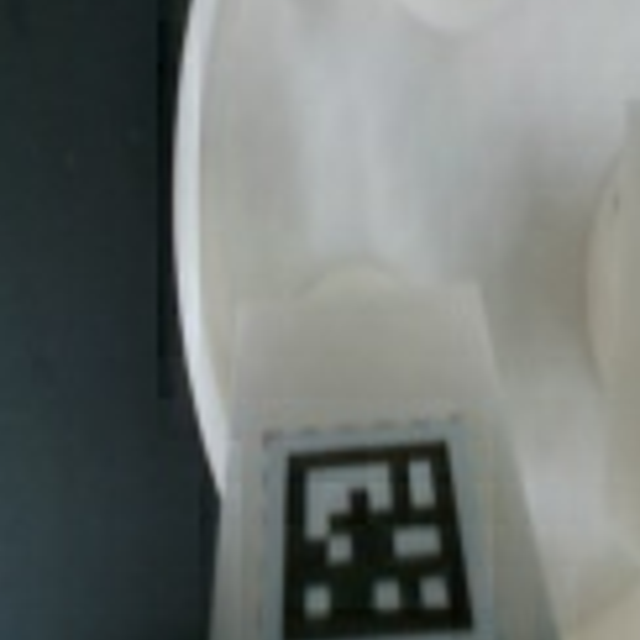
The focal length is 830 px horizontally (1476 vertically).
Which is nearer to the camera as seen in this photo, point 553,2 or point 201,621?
point 553,2

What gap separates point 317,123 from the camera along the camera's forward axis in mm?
149

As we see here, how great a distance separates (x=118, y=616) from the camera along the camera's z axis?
0.164m

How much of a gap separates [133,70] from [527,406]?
8.0cm

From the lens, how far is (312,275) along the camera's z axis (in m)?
0.153

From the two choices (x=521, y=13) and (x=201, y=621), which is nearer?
(x=521, y=13)

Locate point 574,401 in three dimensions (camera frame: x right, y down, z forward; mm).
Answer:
(47, 8, 153)

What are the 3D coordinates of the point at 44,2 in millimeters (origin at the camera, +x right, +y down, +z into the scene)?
(-49, -32, 149)

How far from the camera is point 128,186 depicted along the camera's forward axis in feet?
0.501

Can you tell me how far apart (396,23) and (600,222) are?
0.041 metres

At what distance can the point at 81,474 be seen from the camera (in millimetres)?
161

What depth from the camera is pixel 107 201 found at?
0.503 feet

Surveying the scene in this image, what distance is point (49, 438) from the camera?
0.160 metres

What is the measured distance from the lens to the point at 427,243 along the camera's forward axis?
0.492 feet

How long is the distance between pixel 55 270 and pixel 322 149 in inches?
2.04

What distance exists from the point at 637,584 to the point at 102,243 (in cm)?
10.7

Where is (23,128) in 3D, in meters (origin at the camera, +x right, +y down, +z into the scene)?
(-0.054, -0.020, 0.152)

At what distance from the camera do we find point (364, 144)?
0.148 metres

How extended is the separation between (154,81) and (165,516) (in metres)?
0.047

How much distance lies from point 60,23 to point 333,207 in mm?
52
